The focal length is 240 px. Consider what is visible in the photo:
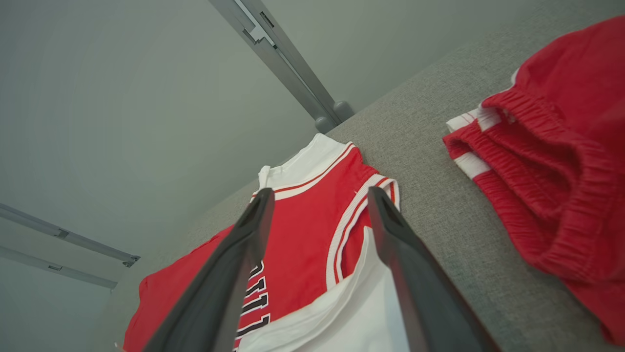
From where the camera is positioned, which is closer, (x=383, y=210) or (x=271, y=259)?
(x=383, y=210)

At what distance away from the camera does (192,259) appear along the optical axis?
305 mm

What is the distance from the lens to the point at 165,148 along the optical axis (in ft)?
1.930

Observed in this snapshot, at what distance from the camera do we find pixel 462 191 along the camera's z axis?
16.4 centimetres

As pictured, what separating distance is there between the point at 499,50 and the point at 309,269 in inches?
10.69

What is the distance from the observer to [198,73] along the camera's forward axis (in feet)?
1.588

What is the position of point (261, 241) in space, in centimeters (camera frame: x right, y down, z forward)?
(-1.9, 2.5, 8.9)

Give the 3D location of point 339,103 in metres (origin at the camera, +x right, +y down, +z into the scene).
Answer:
(0.062, -0.164, 0.563)

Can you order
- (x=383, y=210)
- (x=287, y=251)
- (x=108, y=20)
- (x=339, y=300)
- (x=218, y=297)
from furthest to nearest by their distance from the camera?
1. (x=108, y=20)
2. (x=287, y=251)
3. (x=339, y=300)
4. (x=383, y=210)
5. (x=218, y=297)

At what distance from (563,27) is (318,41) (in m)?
0.372

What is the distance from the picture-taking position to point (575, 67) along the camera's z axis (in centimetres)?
13.8

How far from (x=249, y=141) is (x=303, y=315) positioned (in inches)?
19.50

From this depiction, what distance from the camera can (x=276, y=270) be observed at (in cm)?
21.4

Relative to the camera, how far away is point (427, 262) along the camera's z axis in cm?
6.9

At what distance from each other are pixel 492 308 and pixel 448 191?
76 mm

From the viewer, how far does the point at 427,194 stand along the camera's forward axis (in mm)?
178

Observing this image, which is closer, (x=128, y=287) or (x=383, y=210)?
(x=383, y=210)

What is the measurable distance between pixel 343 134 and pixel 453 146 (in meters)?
0.151

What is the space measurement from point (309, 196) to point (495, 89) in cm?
19.0

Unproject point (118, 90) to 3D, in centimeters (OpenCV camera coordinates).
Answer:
(-40.3, -17.3, 48.5)

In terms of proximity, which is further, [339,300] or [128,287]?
[128,287]

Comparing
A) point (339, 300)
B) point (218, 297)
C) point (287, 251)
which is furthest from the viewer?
point (287, 251)

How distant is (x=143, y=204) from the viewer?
0.703 metres
